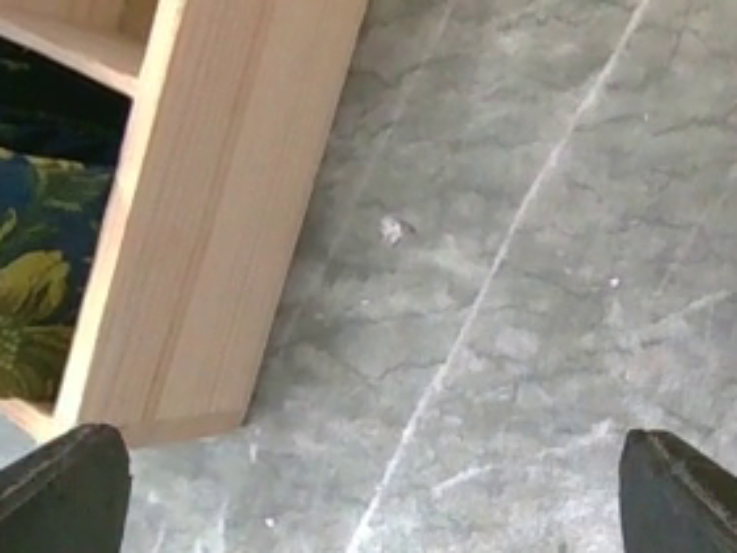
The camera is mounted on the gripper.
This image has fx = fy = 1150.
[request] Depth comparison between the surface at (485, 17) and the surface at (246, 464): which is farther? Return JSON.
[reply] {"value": "surface at (246, 464)"}
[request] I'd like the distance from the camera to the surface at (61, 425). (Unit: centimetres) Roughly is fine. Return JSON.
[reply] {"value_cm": 24}
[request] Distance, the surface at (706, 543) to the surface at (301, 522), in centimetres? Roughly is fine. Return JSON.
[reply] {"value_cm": 18}
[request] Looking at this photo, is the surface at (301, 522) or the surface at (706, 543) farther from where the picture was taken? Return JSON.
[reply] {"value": "surface at (301, 522)"}
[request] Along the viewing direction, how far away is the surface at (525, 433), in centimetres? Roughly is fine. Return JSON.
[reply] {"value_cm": 24}
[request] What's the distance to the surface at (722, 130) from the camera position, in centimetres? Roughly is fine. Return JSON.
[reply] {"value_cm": 21}
